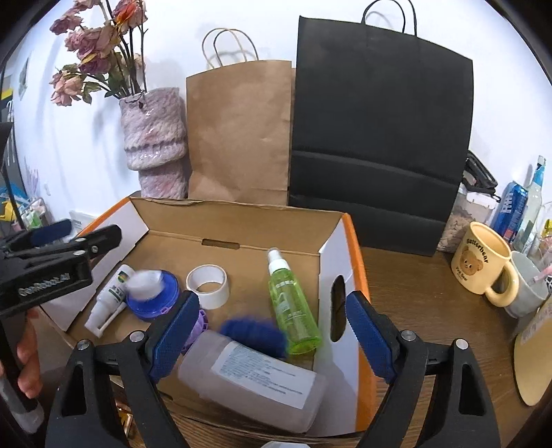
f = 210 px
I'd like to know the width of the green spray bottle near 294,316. 3 cm
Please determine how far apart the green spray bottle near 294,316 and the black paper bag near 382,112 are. 25 cm
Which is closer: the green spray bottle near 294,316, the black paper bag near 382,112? The green spray bottle
